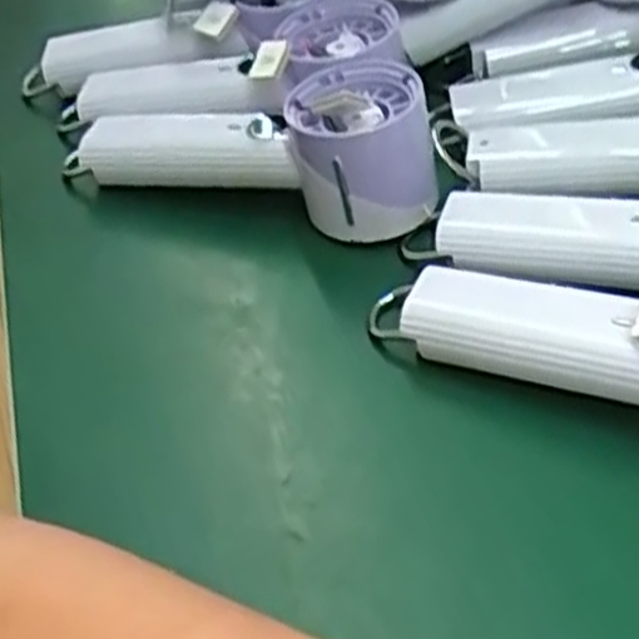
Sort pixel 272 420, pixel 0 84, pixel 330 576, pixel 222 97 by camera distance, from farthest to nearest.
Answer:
pixel 0 84
pixel 222 97
pixel 272 420
pixel 330 576

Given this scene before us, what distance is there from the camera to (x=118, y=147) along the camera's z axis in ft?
1.55

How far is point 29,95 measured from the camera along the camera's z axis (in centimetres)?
53.5

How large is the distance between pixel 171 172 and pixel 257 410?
15.5 centimetres

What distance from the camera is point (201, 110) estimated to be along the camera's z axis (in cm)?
47.5

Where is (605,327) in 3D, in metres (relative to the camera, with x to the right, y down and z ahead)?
(0.104, 0.003, 0.346)

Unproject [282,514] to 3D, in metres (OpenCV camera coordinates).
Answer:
(-0.013, 0.068, 0.340)

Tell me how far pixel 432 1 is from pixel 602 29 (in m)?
0.09

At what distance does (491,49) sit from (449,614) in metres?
0.31

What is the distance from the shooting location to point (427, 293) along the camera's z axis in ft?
1.24

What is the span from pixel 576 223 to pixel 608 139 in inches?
2.79

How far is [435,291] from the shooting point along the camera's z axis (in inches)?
14.93

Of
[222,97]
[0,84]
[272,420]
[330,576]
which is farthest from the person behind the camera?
[0,84]

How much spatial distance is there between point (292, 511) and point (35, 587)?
110mm

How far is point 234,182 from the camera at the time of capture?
17.97 inches

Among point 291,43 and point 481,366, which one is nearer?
point 481,366

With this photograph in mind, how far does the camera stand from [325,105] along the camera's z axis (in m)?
0.42

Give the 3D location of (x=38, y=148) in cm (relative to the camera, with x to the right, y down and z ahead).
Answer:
(-15.1, -9.2, 50.2)

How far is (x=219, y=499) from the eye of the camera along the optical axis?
34.8 cm

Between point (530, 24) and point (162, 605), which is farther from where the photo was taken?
point (530, 24)

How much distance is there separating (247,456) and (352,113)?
16.2cm

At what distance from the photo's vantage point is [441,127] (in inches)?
18.00

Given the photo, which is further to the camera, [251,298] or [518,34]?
[518,34]
